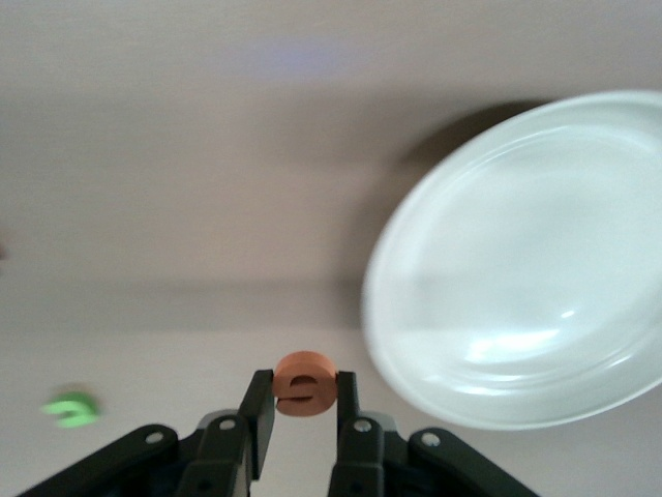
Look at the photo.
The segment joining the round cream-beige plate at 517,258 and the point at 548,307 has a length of 4.2 cm.
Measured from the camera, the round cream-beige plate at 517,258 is 21.5 cm away.
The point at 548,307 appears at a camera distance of 23.2 cm.
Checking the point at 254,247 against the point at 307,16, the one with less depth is the point at 307,16.
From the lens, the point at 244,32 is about 16.8 cm away.
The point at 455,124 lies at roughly 18.7 cm from the camera.
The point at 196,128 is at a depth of 18.6 cm.
